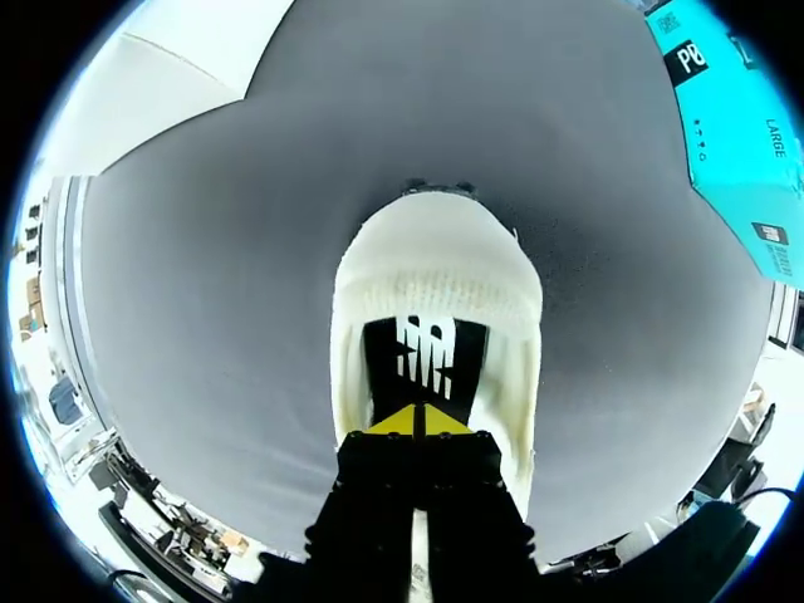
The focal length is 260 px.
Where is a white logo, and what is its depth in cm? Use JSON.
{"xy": [431, 338], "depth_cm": 12.8}
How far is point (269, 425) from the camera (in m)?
0.192
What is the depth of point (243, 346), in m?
0.171
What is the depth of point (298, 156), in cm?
13.6
